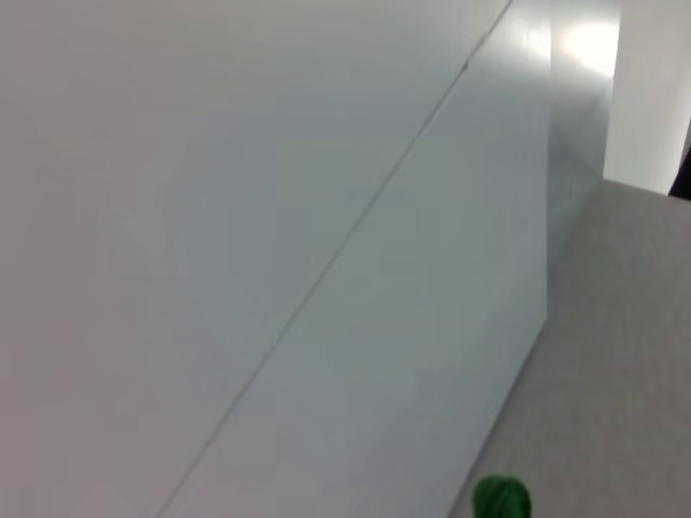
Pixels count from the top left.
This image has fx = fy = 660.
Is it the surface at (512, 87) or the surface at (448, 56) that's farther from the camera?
surface at (512, 87)
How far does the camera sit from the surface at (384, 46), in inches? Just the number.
18.3
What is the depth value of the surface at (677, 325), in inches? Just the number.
47.4
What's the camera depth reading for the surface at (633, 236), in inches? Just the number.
52.3
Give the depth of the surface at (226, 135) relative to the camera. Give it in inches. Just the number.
14.3
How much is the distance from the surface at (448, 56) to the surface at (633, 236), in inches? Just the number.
37.0
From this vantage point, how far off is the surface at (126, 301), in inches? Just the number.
13.5
